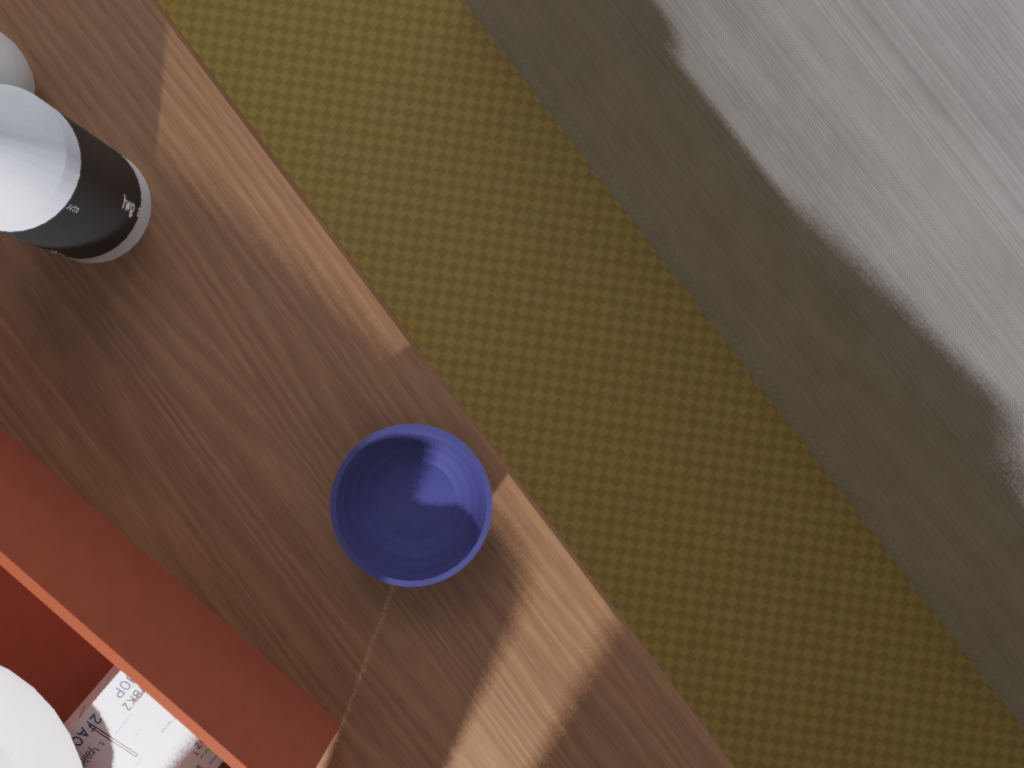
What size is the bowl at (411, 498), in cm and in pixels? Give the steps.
Actual size ≈ 8.3 cm
Edge pixels: (411, 424), (411, 586)
Size in pixels = 586 - 424 = 162 px
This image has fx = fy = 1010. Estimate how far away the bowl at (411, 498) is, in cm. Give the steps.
Depth = focal length * actual size / size in pixels = 1010 * 8.3 / 162 = 51.7 cm
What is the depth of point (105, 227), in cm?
51.2
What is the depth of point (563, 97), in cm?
117.0
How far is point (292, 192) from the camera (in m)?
0.556
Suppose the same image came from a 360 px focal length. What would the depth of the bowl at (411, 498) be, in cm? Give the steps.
Depth = focal length * actual size / size in pixels = 360 * 8.3 / 162 = 18.4 cm
